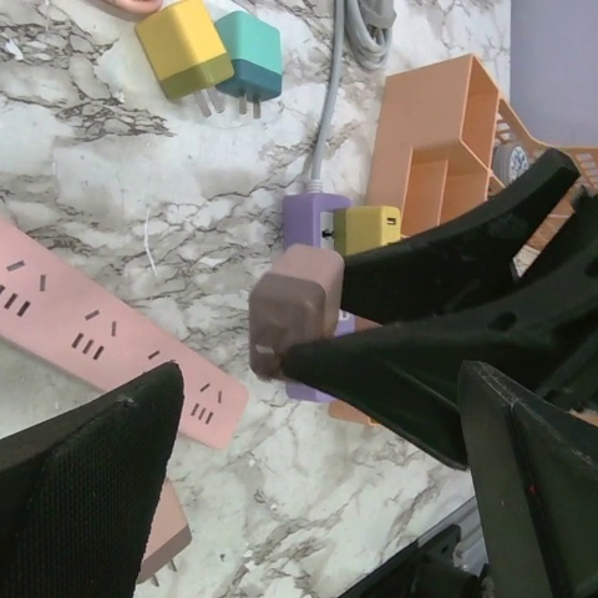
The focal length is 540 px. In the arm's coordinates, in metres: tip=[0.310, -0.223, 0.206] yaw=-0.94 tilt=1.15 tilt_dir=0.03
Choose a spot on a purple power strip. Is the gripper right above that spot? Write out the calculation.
Purple power strip: at (309, 208)
Spot straight below the gripper: (45, 340)
Gap right in the picture ≈ 0.187 m
Gap up in the picture ≈ 0.084 m
Picture right, in the arm's axes = (cos(yaw), sin(yaw)) = (cos(-0.94), sin(-0.94)) = (0.590, -0.808)
Picture up, in the arm's axes = (-sin(yaw), cos(yaw)) = (0.808, 0.590)
Move = gap right * picture right + gap up * picture up = 0.187 * (0.590, -0.808) + 0.084 * (0.808, 0.590) = (0.178, -0.102) m
Target = tip + move = (0.310, -0.223) + (0.178, -0.102) = (0.488, -0.325) m
Distance to move = sqrt(0.178^2 + (-0.102)^2) = 0.205 m
Lined up (within 0.02 m)? 0.205 >= 0.02, so no
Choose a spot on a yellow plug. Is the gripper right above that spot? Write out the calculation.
Yellow plug: at (365, 223)
Spot straight below the gripper: (45, 340)
Gap right in the picture ≈ 0.209 m
Gap up in the picture ≈ 0.072 m
Picture right, in the arm's axes = (cos(yaw), sin(yaw)) = (cos(-0.94), sin(-0.94)) = (0.590, -0.808)
Picture up, in the arm's axes = (-sin(yaw), cos(yaw)) = (0.808, 0.590)
Move = gap right * picture right + gap up * picture up = 0.209 * (0.590, -0.808) + 0.072 * (0.808, 0.590) = (0.181, -0.126) m
Target = tip + move = (0.310, -0.223) + (0.181, -0.126) = (0.491, -0.349) m
Distance to move = sqrt(0.181^2 + (-0.126)^2) = 0.221 m
Lined up (within 0.02 m)? 0.221 >= 0.02, so no
